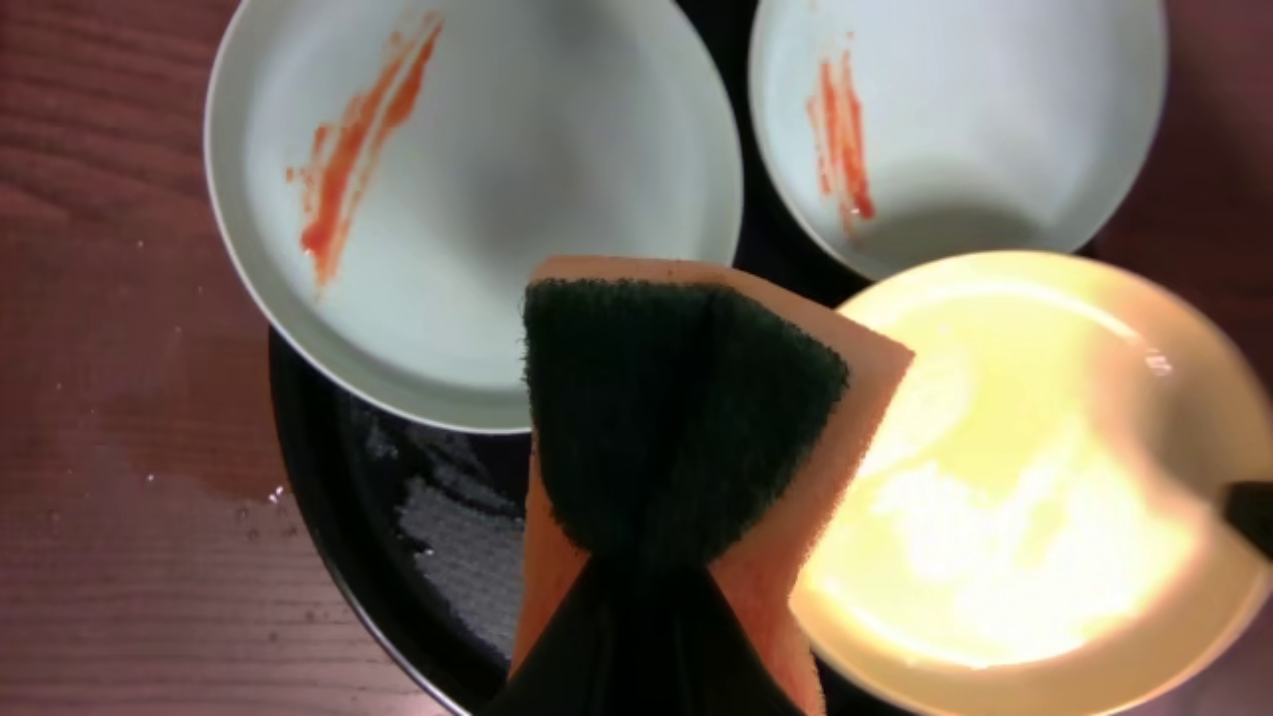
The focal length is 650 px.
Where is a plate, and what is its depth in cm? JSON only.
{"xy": [448, 140], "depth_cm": 23.8}
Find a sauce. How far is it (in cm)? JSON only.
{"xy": [339, 172], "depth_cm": 22.3}
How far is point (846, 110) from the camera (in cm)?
28.1
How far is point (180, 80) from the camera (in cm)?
23.4
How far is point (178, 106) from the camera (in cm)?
23.4
